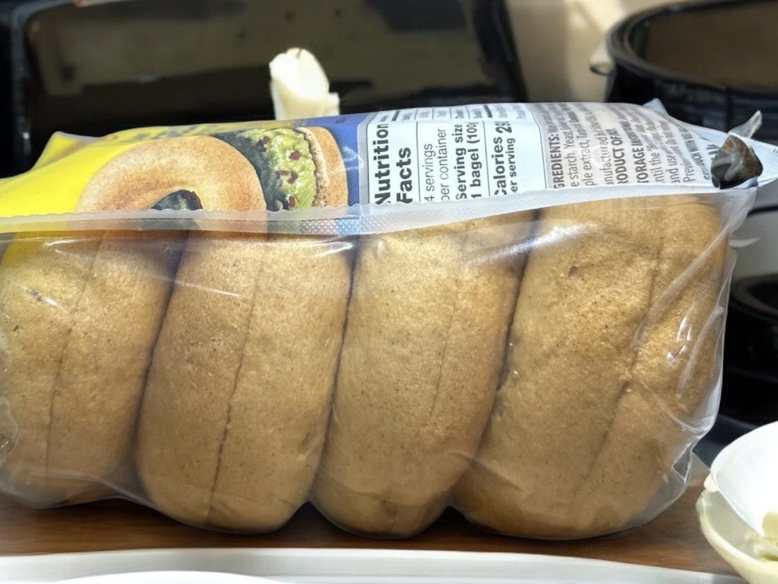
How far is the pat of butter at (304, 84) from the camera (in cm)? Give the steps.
Opposite edges: (298, 47), (298, 119)
Physical size ≈ 3.7 cm
Size in pixels = 119 - 47 = 72 px
Focal length ≈ 1250 px
Depth = focal length * physical size / size in pixels = 1250 * 3.7 / 72 = 64.2 cm
